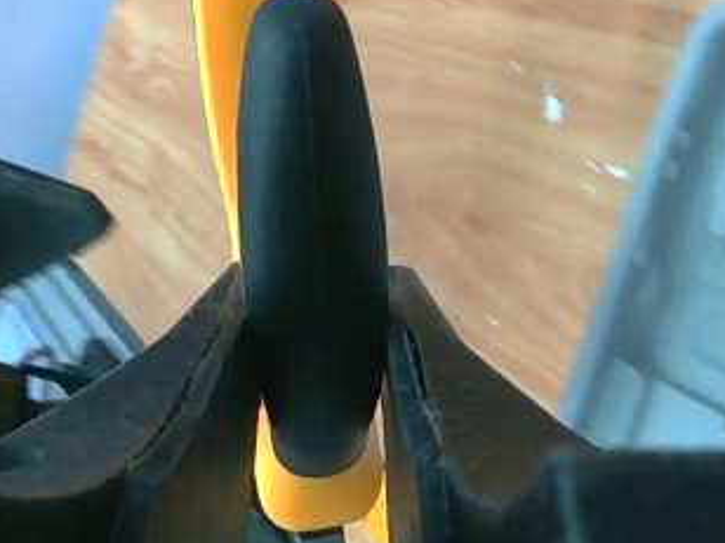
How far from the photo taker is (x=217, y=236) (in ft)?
1.773

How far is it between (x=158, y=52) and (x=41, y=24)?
169 mm

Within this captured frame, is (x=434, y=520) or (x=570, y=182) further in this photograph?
(x=570, y=182)

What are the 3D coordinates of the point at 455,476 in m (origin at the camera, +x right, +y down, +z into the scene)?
(0.007, 0.015, 0.069)

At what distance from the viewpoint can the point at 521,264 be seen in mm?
355

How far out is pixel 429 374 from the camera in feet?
0.324

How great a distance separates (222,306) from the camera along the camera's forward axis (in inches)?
4.86

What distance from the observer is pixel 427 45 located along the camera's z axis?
41.0 centimetres

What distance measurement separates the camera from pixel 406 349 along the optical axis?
10.8 cm

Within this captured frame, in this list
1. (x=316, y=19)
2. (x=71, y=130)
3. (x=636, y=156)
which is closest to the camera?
(x=316, y=19)

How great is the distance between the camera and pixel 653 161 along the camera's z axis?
283 mm

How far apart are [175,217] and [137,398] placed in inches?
19.94

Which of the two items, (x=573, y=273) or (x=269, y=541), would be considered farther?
(x=269, y=541)

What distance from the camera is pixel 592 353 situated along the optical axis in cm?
29.7

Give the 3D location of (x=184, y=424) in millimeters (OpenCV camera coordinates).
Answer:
(-16, 14, 87)

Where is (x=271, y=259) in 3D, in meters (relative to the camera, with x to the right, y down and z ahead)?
(-0.011, -0.002, 0.109)

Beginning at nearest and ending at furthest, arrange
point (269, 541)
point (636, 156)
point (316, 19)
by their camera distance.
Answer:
1. point (316, 19)
2. point (636, 156)
3. point (269, 541)

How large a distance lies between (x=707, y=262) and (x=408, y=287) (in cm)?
18.3

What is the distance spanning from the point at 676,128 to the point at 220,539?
21.8cm

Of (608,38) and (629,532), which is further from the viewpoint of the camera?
(608,38)

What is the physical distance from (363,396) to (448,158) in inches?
10.87

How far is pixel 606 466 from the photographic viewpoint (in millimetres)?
35
